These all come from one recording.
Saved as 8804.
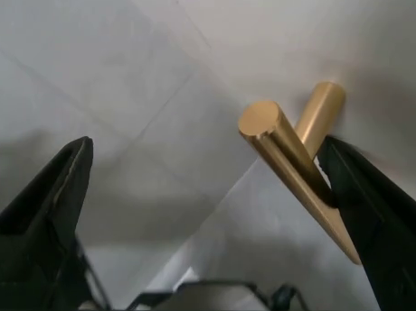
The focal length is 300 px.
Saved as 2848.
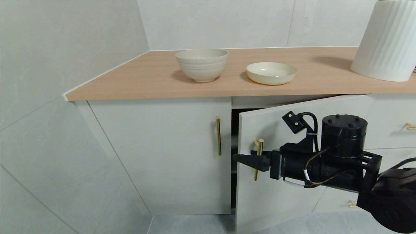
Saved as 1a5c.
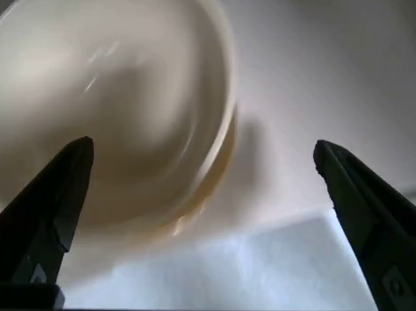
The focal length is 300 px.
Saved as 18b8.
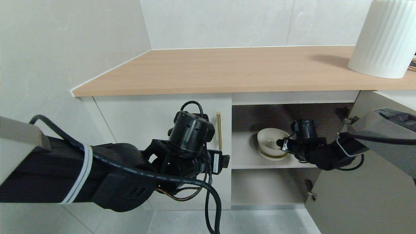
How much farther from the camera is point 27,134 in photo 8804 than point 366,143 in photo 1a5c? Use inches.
13.1

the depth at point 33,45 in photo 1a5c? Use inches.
5.6

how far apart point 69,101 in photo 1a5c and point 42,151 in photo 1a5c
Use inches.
1.3

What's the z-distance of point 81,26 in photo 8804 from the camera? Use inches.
18.2

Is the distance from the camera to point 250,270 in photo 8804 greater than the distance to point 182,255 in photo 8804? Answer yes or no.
no

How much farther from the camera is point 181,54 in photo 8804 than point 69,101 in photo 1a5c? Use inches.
16.8

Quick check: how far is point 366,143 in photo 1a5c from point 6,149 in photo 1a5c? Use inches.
7.9

